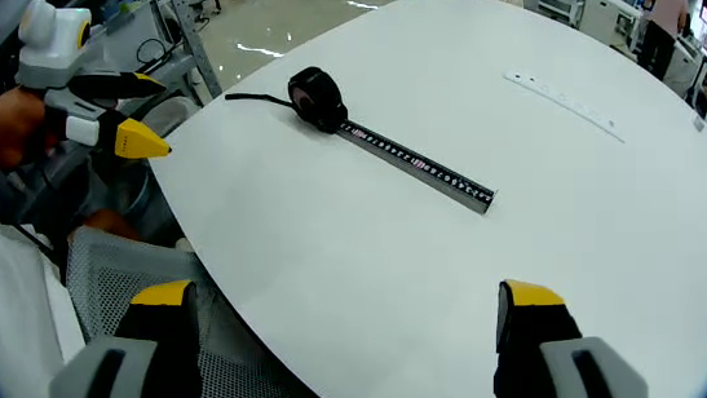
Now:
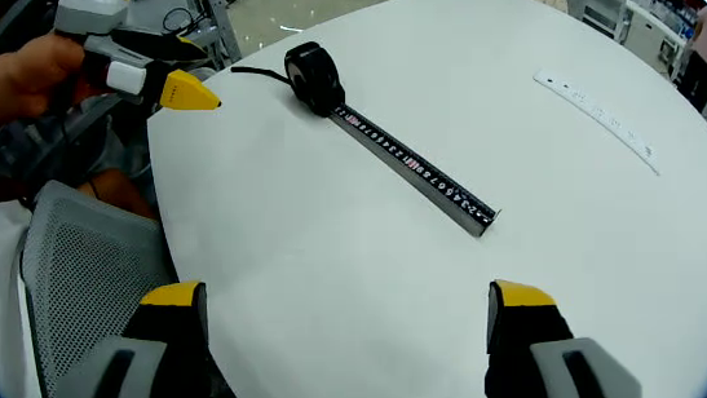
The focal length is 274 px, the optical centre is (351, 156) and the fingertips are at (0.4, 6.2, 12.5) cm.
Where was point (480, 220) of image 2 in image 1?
[483, 200]
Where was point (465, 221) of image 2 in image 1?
[470, 203]
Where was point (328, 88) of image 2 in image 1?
[335, 108]
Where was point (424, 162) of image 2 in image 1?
[429, 161]
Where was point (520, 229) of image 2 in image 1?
[516, 204]
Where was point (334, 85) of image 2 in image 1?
[339, 105]
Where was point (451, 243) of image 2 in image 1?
[457, 224]
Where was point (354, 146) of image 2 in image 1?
[363, 156]
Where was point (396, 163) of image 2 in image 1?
[404, 165]
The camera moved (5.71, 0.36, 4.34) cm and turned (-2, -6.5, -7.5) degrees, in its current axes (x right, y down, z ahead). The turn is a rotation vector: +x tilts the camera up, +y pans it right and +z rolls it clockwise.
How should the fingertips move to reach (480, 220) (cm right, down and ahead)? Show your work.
Same point in image 1: (483, 200)
Lens distortion: significant, but it mostly cancels in the depth
Without the rotation = (483, 200) rotated by (2, 6.5, 7.5) degrees = (516, 213)
Disparity in x = 516 − 480 = 36 px
Pixels from centre = 516 − 351 = 165 px
Depth = (focal length × move right − pixels from centre × move ahead) ÷ disparity = (274 × 5.71 − 165 × 4.34) ÷ 36 = (1564.54 − 716.1) ÷ 36 = 848.44 ÷ 36 = 23.6 cm
Right of the camera ≈ 12.3 cm
Down from the camera ≈ 6.2 cm
Offset = (right, down, depth) − fingertips = (12.3, 6.2, 23.6) − (0.4, 6.2, 12.5) = (11.9, 0.0, 11.1) cm
Would closing now pinch that exact spot? no
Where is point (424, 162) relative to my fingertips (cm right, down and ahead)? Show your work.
Same point in image 1: (429, 161)
Lens distortion: small
Without the rotation = (429, 161) rotated by (2, 6.5, 7.5) degrees = (463, 164)
Disparity in x = 463 − 424 = 39 px
Pixels from centre = 463 − 351 = 112 px
Depth = (focal length × move right − pixels from centre × move ahead) ÷ disparity = (274 × 5.71 − 112 × 4.34) ÷ 39 = (1564.54 − 486.08) ÷ 39 = 1078.46 ÷ 39 = 27.7 cm
Right of the camera ≈ 7.6 cm
Down from the camera ≈ 0.6 cm
Offset = (right, down, depth) − fingertips = (7.6, 0.6, 27.7) − (0.4, 6.2, 12.5) = (7.2, -5.6, 15.2) cm
Would closing now pinch that exact spot? no
